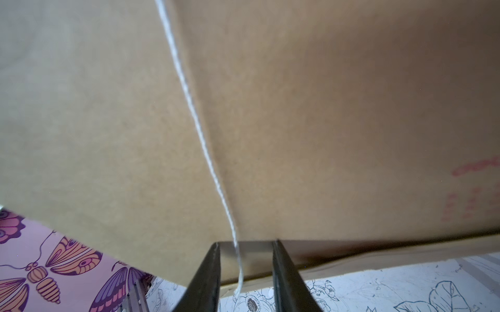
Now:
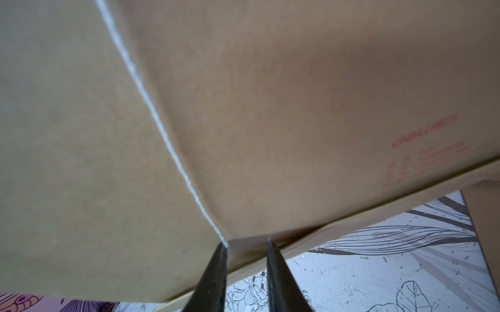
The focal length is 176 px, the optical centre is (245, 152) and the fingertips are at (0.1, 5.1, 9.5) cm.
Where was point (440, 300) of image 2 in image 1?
[481, 303]
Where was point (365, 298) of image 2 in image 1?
[393, 293]
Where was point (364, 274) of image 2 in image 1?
[393, 270]
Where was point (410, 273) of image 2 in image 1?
[447, 273]
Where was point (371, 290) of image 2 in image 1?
[400, 287]
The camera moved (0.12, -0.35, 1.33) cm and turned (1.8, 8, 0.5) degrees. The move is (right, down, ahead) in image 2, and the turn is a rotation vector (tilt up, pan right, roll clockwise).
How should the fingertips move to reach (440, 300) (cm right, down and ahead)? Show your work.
Match in image 1: (481, 303)
Lens distortion: small
Without the rotation = (481, 303) rotated by (-1.8, -8, -0.5) degrees = (428, 287)
Parallax in y = 287 − 300 = -13 px
Pixels from centre = 287 − 152 = 135 px
Depth = (focal length × move down − pixels from centre × move ahead) ÷ parallax = (176 × (-0.35) − 135 × 1.33) ÷ (-13) = (-61.6 − 179.55) ÷ (-13) = -241.15 ÷ (-13) = 18.6 cm
Right of the camera ≈ 20.6 cm
Down from the camera ≈ 14.6 cm
Offset = (right, down, depth) − fingertips = (20.6, 14.6, 18.6) − (0.1, 5.1, 9.5) = (20.5, 9.5, 9.1) cm
Between the fingers? no
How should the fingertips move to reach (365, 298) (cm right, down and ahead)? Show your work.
Match in image 1: (393, 293)
Lens distortion: small
Without the rotation = (393, 293) rotated by (-1.8, -8, -0.5) degrees = (359, 287)
Parallax in y = 287 − 298 = -11 px
Pixels from centre = 287 − 152 = 135 px
Depth = (focal length × move down − pixels from centre × move ahead) ÷ parallax = (176 × (-0.35) − 135 × 1.33) ÷ (-11) = (-61.6 − 179.55) ÷ (-11) = -241.15 ÷ (-11) = 21.9 cm
Right of the camera ≈ 15.0 cm
Down from the camera ≈ 16.9 cm
Offset = (right, down, depth) − fingertips = (15.0, 16.9, 21.9) − (0.1, 5.1, 9.5) = (14.9, 11.8, 12.4) cm
Between the fingers? no
